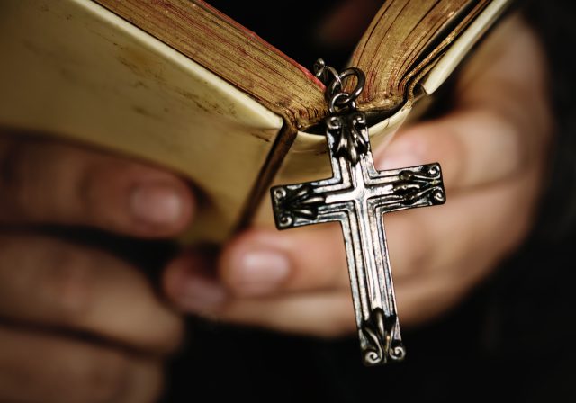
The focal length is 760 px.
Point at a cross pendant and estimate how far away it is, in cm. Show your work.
Pixel: (362, 223)
Endpoints: (344, 115), (383, 362)
Size in pixels = √((383 - 344)² + (362 - 115)²) = 250 px
True size ≈ 5.2 cm
Distance from the camera = focal length · true size / size in pixels = 760 · 5.2 / 250 = 15.8 cm
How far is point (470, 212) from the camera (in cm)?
22.8
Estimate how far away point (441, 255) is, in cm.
22.7
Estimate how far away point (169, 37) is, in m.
0.146
